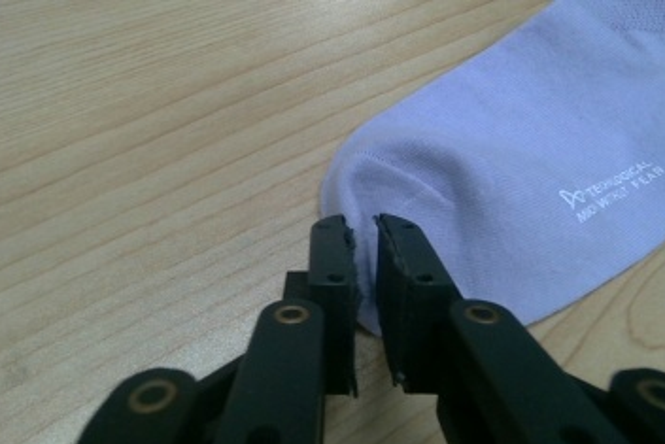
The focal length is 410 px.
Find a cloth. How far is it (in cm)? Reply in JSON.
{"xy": [543, 157], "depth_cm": 11.6}
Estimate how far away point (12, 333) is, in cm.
10.4
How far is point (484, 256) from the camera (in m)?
0.098
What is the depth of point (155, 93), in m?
0.136
